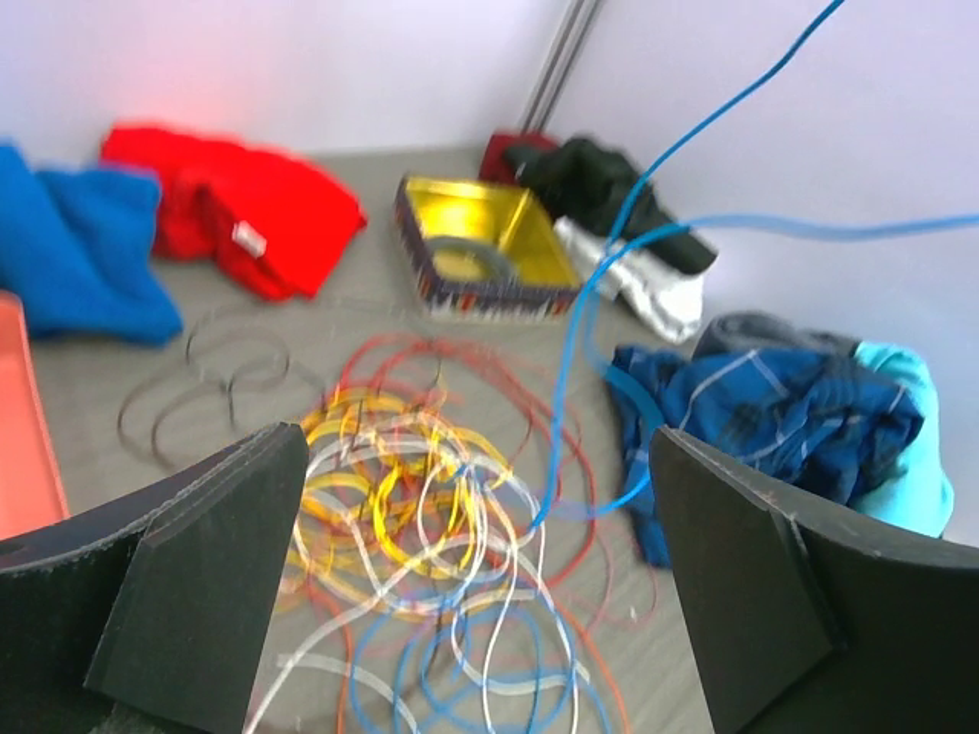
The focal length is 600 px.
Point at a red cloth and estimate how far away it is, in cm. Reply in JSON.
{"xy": [256, 210], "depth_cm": 52.2}
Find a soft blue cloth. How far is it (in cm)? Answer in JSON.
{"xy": [77, 230], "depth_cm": 44.2}
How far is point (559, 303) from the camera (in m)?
0.636
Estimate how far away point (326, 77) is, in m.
0.647
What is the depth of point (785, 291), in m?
0.703
